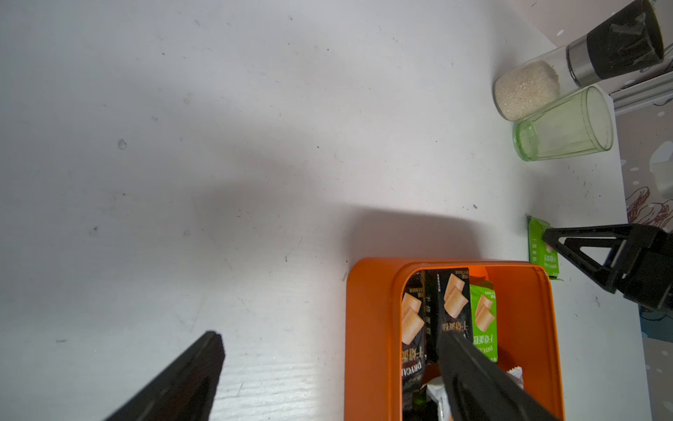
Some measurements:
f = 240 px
> Figure out the distance from the fingertips to the green packet at pixel (x=543, y=255).
(a) 0.173 metres
(b) 0.122 metres
(c) 0.348 metres
(d) 0.245 metres
c
